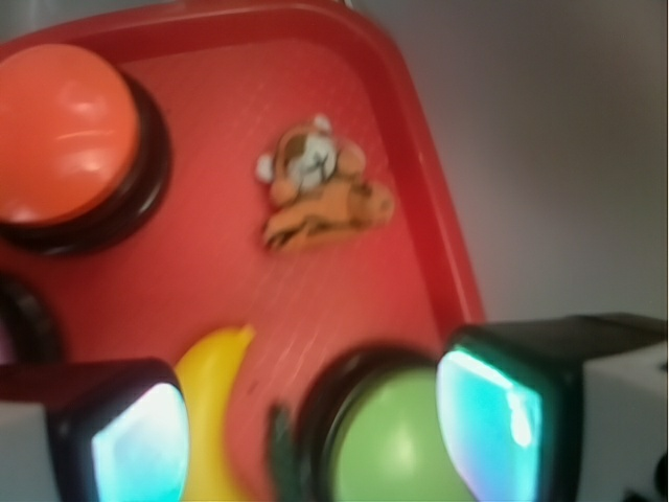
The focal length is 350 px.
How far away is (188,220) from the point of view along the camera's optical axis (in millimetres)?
150

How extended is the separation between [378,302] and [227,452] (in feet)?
0.309

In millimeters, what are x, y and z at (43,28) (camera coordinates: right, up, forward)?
(-126, 104, 140)

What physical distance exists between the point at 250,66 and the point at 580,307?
0.779ft

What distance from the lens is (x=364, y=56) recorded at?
17.5 cm

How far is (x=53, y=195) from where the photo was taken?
0.111m

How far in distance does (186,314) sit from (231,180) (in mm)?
63

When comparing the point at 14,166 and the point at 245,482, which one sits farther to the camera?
the point at 245,482

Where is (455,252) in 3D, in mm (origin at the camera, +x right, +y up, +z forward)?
(67, 2, 167)

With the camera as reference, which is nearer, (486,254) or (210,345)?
(210,345)

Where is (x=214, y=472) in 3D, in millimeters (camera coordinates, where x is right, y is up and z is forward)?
(-37, -79, 121)

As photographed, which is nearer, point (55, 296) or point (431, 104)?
point (55, 296)

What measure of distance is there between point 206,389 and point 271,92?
13.8 centimetres

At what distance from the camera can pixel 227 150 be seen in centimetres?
15.9

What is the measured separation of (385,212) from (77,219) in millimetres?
110

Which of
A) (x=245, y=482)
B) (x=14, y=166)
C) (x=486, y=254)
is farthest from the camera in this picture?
(x=486, y=254)

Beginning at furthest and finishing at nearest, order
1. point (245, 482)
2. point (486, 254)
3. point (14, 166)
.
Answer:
point (486, 254)
point (245, 482)
point (14, 166)

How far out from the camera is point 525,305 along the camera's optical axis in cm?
19.1

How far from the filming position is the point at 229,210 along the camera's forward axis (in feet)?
0.510

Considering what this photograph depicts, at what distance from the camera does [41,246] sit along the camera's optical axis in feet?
0.400

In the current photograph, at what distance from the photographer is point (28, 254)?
0.431 ft

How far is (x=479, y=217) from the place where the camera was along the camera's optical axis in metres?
0.192

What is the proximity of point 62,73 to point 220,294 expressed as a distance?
0.103 meters
